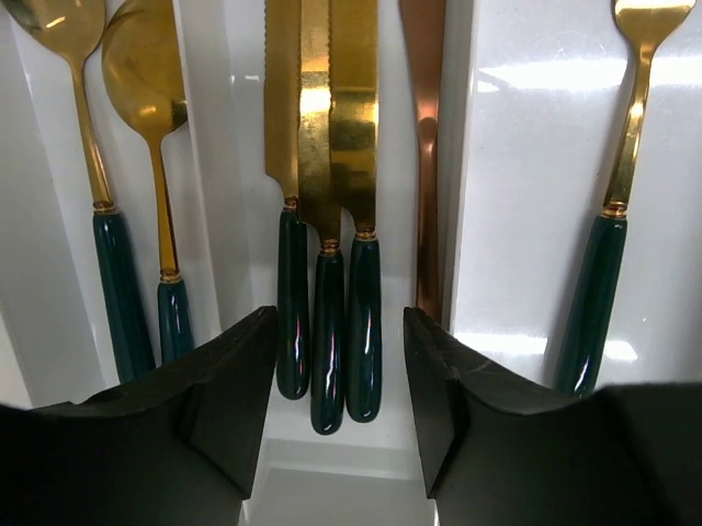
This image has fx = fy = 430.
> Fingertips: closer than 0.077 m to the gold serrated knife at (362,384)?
yes
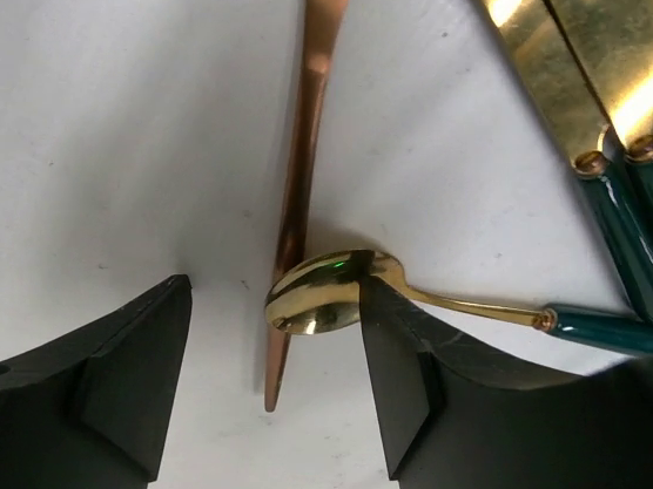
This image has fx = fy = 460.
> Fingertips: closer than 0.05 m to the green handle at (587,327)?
no
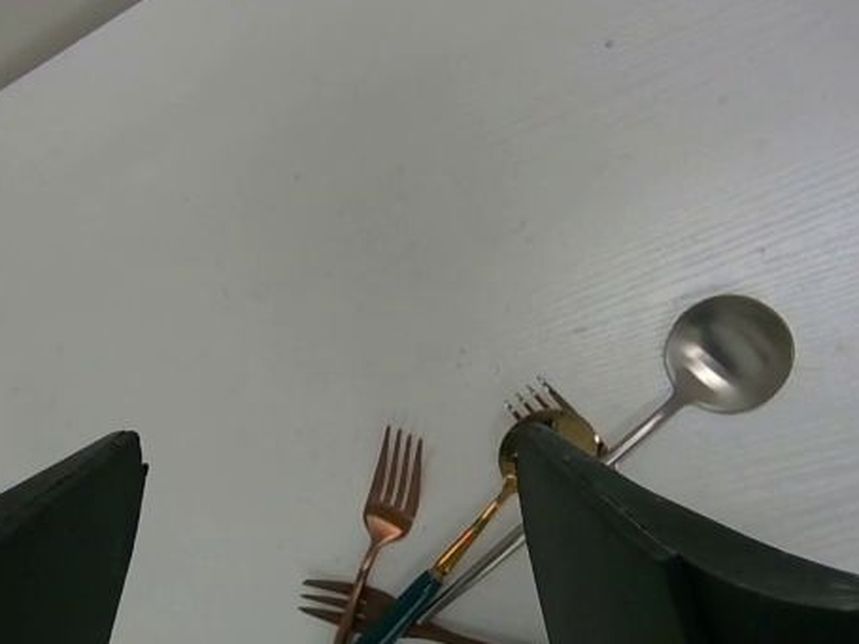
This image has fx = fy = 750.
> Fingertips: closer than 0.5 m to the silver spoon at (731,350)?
yes
